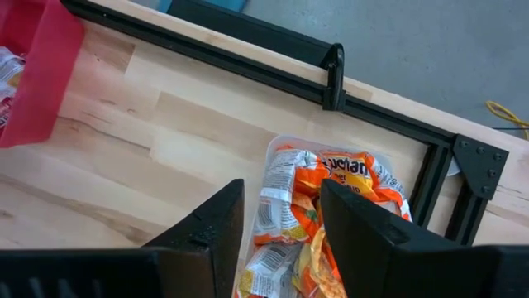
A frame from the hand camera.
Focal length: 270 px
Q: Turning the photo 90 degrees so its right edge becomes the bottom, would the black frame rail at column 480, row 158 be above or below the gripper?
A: below
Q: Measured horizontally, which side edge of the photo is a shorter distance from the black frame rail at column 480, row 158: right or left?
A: right
